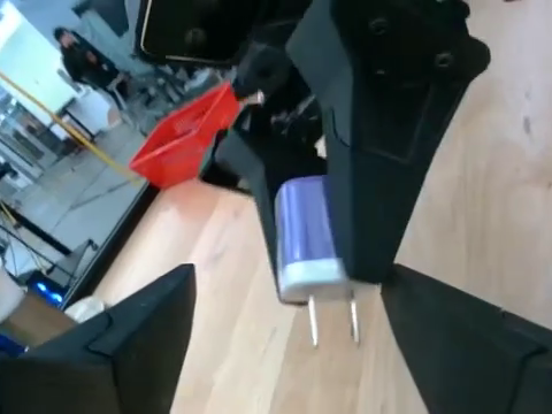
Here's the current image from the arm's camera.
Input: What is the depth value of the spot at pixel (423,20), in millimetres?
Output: around 108 mm
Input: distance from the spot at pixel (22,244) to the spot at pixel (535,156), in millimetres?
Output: around 3529 mm
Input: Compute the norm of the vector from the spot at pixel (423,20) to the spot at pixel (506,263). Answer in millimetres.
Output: around 119 mm
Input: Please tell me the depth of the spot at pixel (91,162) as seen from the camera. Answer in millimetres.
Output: around 4867 mm
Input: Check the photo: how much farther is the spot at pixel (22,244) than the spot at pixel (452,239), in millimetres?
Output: around 2719 mm
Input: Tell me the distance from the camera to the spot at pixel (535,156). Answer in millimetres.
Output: around 204 mm
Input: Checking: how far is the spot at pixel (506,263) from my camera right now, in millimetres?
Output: around 173 mm
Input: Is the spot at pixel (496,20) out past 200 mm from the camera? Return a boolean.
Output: true
